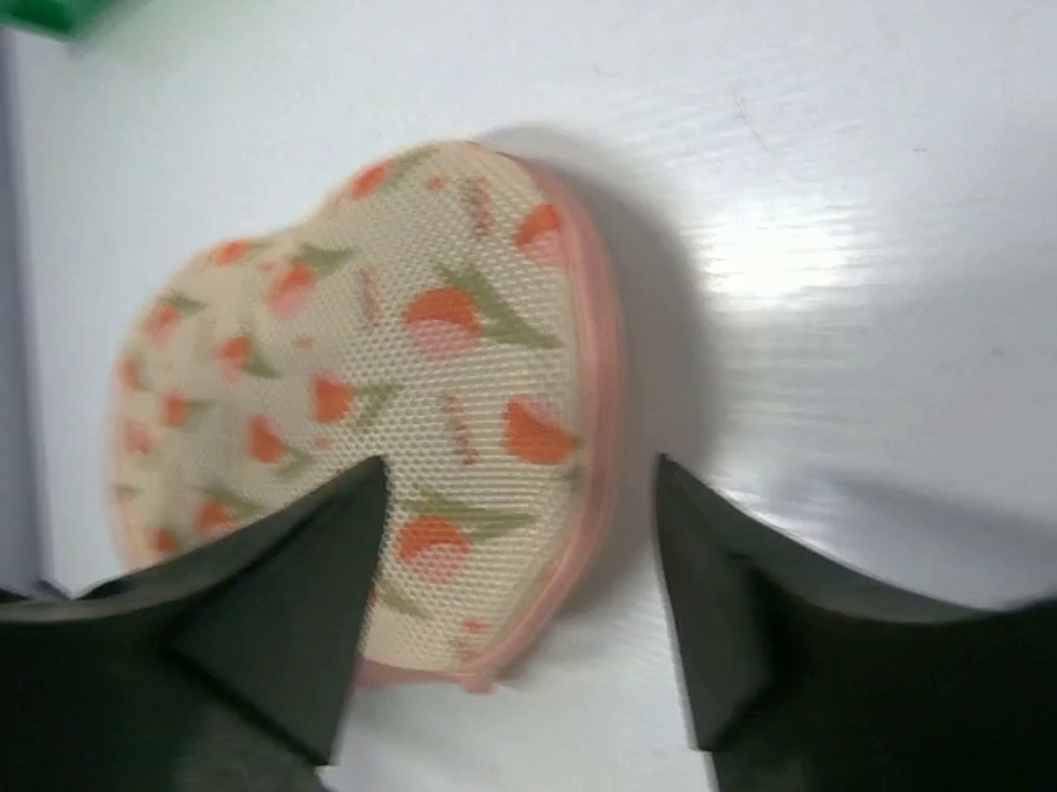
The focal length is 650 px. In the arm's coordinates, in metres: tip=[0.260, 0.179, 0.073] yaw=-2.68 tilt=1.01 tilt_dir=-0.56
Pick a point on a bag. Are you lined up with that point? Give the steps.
Bag: at (380, 396)
Where the gripper would land if it went straight down: (570, 462)
Error right in the picture ≈ -0.064 m
Error up in the picture ≈ 0.014 m
Picture right, in the arm's axes = (cos(yaw), sin(yaw)) = (cos(-2.68), sin(-2.68)) = (-0.895, -0.445)
Picture up, in the arm's axes = (-sin(yaw), cos(yaw)) = (0.445, -0.895)
Move = error right × picture right + error up × picture up = -0.064 × (-0.895, -0.445) + 0.014 × (0.445, -0.895) = (0.064, 0.016) m
Target = tip + move = (0.260, 0.179) + (0.064, 0.016) = (0.324, 0.195) m
Length of the move = √(0.064² + 0.016²) = 0.066 m
Lined up (within 0.02 m)? 0.066 ≥ 0.02, so no
